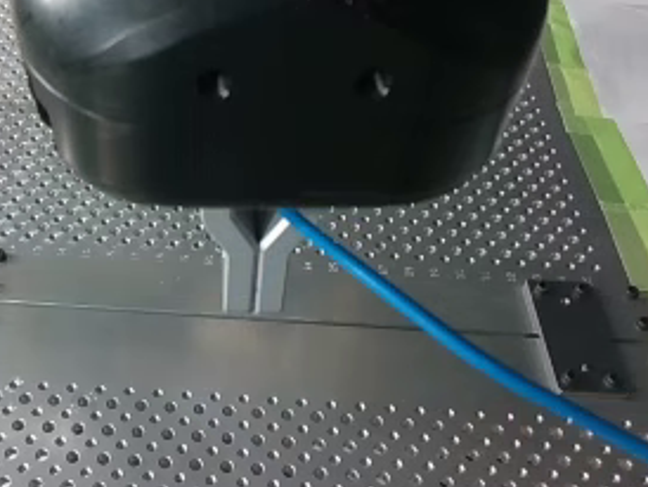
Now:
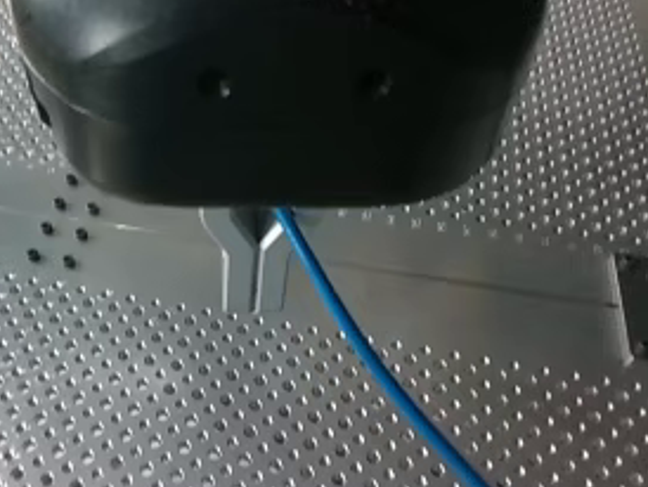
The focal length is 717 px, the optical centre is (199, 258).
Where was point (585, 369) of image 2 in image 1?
[518, 409]
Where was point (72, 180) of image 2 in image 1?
out of view
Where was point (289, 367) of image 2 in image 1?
[225, 443]
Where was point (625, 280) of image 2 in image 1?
[541, 306]
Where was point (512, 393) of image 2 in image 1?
[451, 444]
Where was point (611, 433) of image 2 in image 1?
[551, 475]
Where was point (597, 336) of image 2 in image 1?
[523, 371]
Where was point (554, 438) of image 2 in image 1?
out of view
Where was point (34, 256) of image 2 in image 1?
out of view
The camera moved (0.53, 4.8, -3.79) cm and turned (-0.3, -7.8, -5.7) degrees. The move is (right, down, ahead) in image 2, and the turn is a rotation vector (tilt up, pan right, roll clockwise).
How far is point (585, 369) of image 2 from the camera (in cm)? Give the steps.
Match in image 1: (518, 409)
Lens distortion: small
With the camera's turn undone = (518, 409) rotated by (0.3, 7.8, 5.7) degrees = (624, 454)
Disparity in y = 454 - 369 = 85 px
Pixels from centre = 454 - 258 = 196 px
Depth = (focal length × move down - pixels from centre × move ahead) / disparity = (717 × 4.8 - 196 × (-3.79)) / 85 = (3441.6 - (-742.84)) / 85 = 4184.44 / 85 = 49.2 cm
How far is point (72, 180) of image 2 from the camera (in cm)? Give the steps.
Match in image 1: out of view, so can't triangulate
Estimated depth ≈ 63.2 cm
